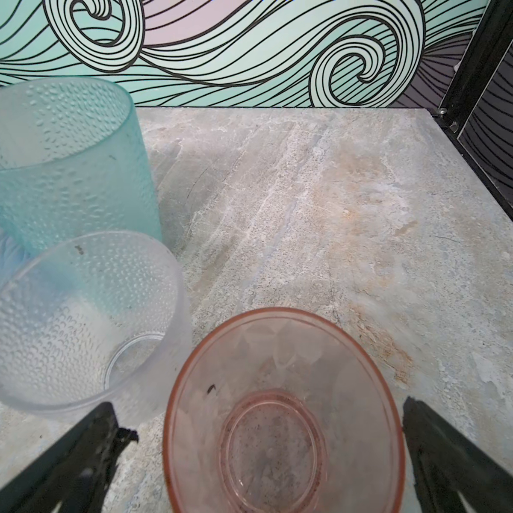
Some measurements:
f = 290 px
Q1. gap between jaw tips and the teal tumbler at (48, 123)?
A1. about 18.0 centimetres

